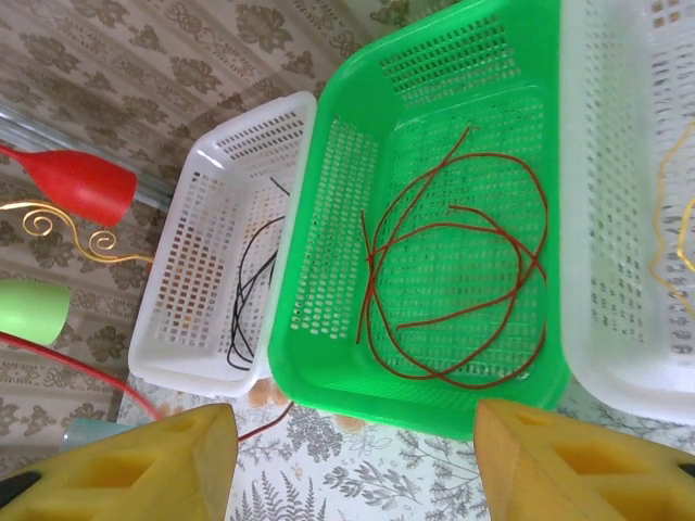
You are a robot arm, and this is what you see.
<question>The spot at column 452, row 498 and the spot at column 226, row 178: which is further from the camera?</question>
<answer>the spot at column 226, row 178</answer>
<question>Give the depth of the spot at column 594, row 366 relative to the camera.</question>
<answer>8.9 inches</answer>
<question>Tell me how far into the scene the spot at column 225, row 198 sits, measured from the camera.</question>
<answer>25.6 inches</answer>
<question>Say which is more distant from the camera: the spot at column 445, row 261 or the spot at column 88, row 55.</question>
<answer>the spot at column 88, row 55</answer>
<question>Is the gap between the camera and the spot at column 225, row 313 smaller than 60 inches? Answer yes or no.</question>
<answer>yes</answer>
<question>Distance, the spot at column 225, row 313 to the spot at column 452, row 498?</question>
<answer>15.6 inches</answer>
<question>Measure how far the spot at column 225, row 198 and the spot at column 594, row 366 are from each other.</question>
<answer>21.8 inches</answer>
